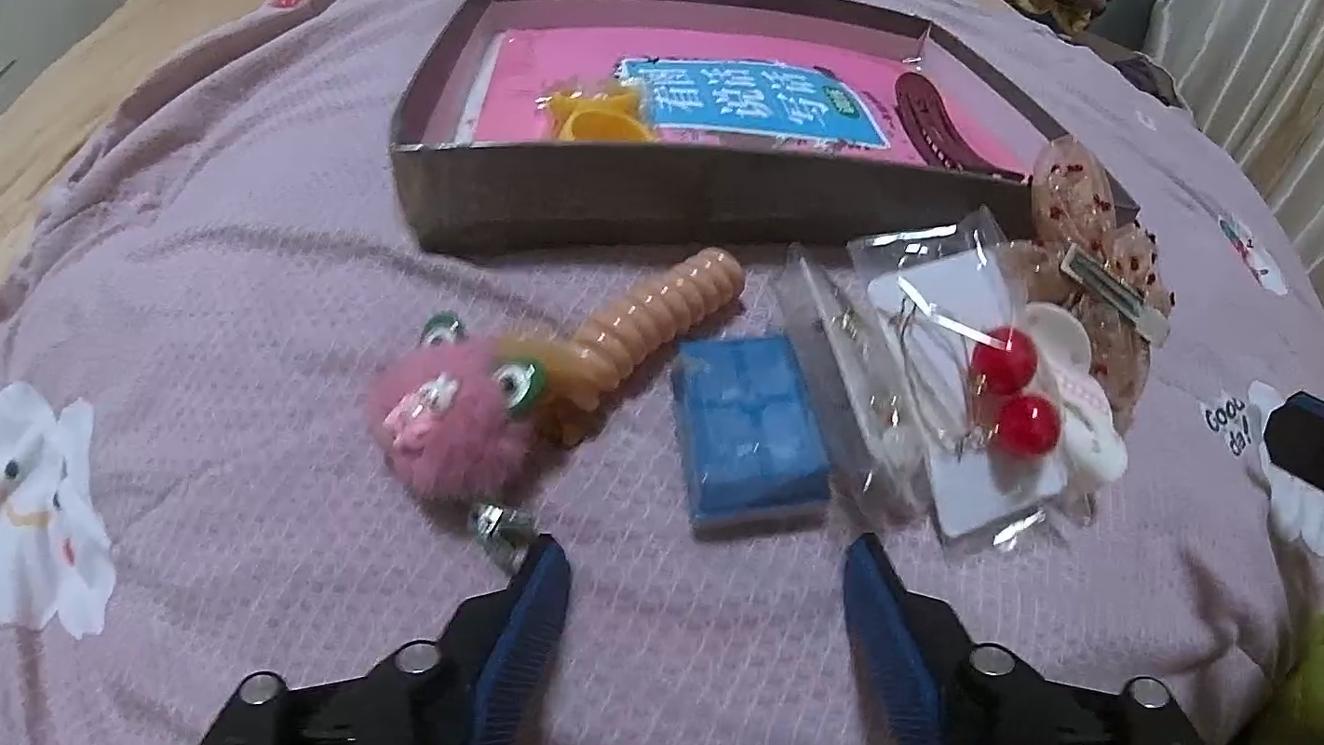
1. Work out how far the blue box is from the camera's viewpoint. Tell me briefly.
Around 126 mm.
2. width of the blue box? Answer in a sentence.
It measures about 31 mm.
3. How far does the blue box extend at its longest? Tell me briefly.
Best guess, 44 mm.
